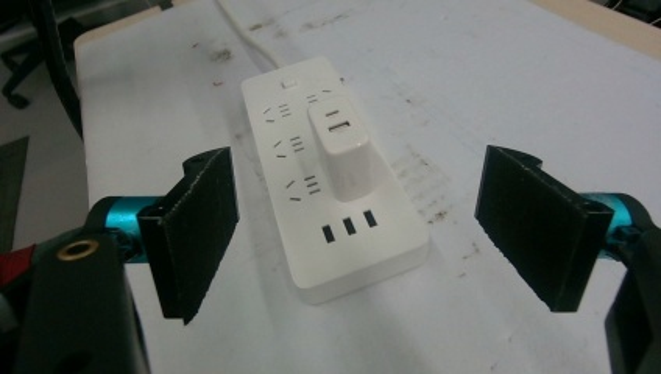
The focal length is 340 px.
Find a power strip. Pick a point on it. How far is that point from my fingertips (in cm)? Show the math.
Where the fingertips would meet: pixel (356, 206), depth: about 11.2 cm
Power strip: pixel (354, 234), depth: about 20.8 cm
Ahead = object depth - fingertip depth = 20.8 - 11.2 = 9.6 cm
Right of the fingertips: about 0.6 cm
Down from the fingertips: about 2.3 cm
Distance = sqrt(ahead^2 + right^2 + down^2) = sqrt(9.6^2 + 0.6^2 + 2.3^2) = 9.9 cm
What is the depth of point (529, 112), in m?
0.288
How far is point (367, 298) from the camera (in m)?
0.214
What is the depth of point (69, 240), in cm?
7.0
